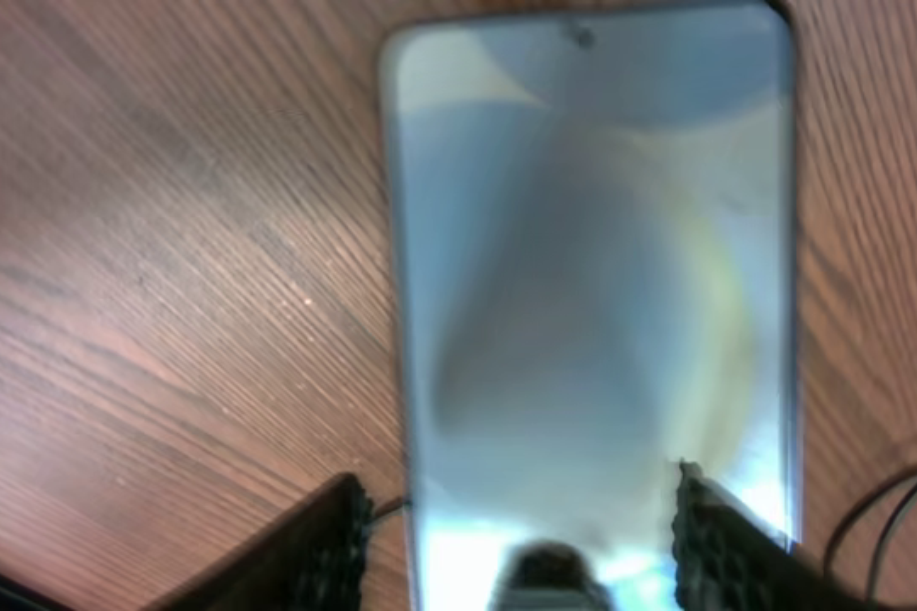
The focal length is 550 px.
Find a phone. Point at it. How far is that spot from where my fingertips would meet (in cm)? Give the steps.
Where the fingertips would meet: pixel (520, 502), depth ~ 9.5 cm
Phone: pixel (590, 126), depth ~ 19.6 cm
Ahead = object depth - fingertip depth = 19.6 - 9.5 = 10.1 cm
Right of the fingertips ~ 2.4 cm
Down from the fingertips ~ -9.8 cm
Straight-line distance = sqrt(ahead**2 + right**2 + down**2) = sqrt(10.1**2 + 2.4**2 + (-9.8)**2) = 14.3 cm
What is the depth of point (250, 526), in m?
0.314
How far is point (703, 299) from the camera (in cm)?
21.9
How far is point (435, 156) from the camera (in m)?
0.206
